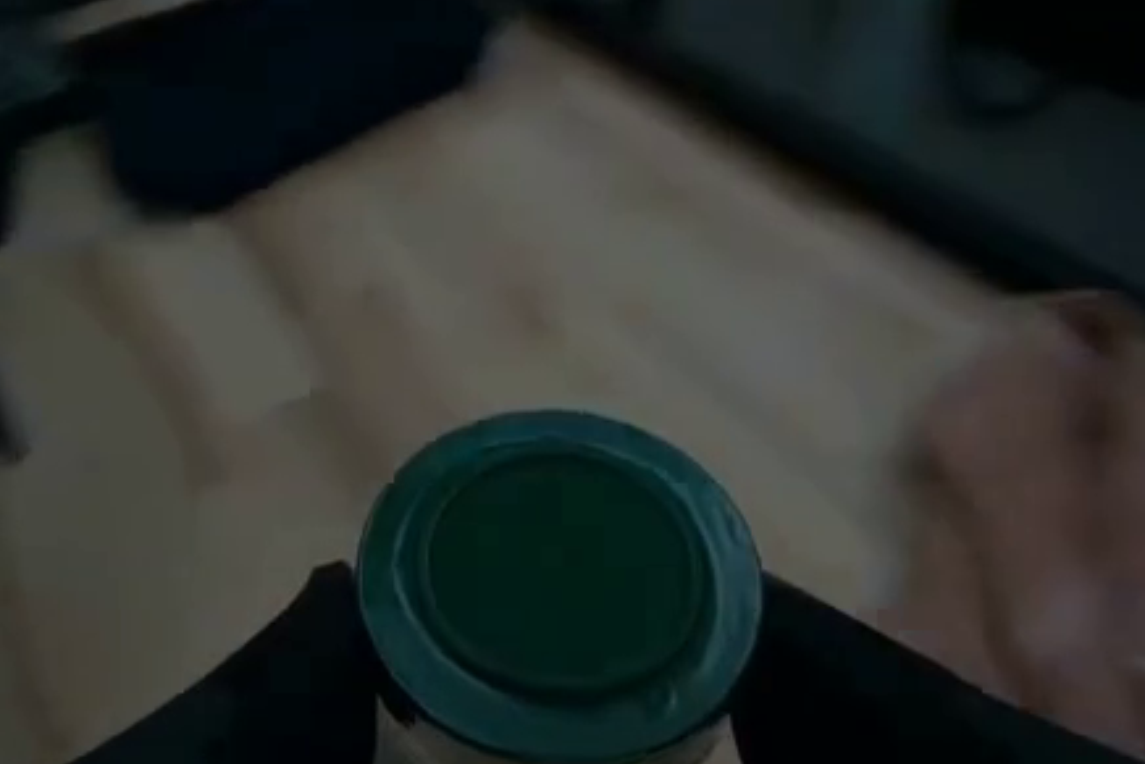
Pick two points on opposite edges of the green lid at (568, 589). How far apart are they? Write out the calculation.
True size ≈ 4.3 cm
Opposite edges: (361, 589), (757, 589)
Apparent size = 757 - 361 = 396 px
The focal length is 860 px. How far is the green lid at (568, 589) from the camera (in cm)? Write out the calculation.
Distance = focal length × true size / apparent size = 860 × 4.3 / 396 = 9.3 cm
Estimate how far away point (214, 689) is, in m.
0.07
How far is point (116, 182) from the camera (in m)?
0.47
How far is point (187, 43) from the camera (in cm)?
50.5
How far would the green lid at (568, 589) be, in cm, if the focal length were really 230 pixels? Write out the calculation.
Distance = focal length × true size / apparent size = 230 × 4.3 / 396 = 2.5 cm
